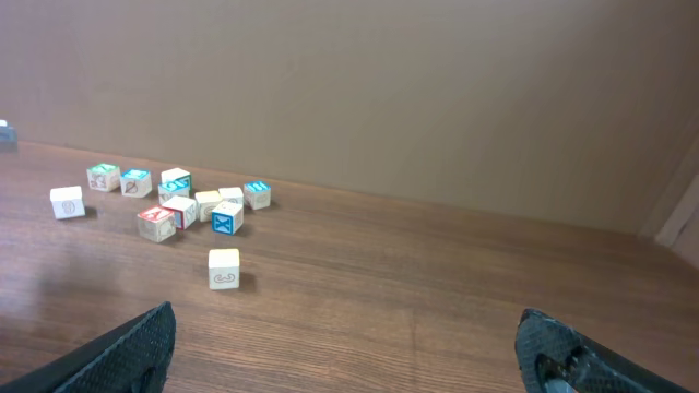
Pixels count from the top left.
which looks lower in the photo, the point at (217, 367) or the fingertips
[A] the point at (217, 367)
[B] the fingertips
A

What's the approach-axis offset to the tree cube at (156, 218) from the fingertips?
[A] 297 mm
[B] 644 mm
A

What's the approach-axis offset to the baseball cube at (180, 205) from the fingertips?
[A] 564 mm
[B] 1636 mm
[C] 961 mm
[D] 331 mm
D

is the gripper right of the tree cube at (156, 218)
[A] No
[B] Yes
B

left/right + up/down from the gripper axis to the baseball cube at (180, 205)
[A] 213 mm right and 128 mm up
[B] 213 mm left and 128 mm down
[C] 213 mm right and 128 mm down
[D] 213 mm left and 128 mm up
B

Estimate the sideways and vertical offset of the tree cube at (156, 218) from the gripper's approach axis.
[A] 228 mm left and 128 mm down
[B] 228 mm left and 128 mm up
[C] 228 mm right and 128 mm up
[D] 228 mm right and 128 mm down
A

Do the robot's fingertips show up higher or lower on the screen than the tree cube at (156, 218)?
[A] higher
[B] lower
B

